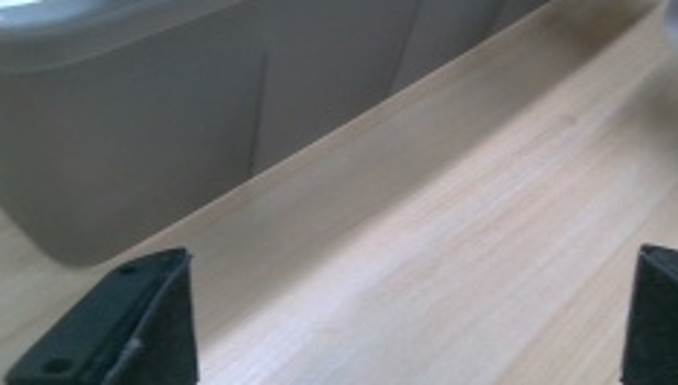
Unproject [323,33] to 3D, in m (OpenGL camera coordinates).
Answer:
(-0.004, 0.038, -0.156)

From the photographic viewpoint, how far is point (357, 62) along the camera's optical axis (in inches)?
7.09

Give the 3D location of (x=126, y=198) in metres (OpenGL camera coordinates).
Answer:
(-0.049, -0.002, -0.145)

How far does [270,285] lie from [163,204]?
3.4cm

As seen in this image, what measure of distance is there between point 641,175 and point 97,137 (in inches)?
7.04

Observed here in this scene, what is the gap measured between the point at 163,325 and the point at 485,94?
17.4 centimetres

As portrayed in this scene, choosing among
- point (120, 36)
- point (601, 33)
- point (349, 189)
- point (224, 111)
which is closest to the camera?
point (120, 36)

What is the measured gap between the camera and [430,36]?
205mm

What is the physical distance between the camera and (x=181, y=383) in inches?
3.54

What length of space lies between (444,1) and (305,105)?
0.06 m

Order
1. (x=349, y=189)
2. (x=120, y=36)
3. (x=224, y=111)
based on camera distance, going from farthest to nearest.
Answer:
(x=349, y=189) → (x=224, y=111) → (x=120, y=36)

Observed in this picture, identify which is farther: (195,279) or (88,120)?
(195,279)

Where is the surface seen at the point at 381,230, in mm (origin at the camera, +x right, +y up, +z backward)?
(12, -11, -182)

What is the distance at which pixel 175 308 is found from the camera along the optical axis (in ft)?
0.29

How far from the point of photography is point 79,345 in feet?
0.22

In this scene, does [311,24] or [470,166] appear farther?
[470,166]

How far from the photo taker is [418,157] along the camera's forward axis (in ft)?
0.67

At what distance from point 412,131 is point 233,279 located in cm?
8.2

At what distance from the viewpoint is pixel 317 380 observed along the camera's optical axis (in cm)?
14.9

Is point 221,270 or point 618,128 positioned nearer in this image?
point 221,270

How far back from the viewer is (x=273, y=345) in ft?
0.50

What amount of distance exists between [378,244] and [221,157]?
0.164 feet

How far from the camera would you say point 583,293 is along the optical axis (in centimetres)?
18.0
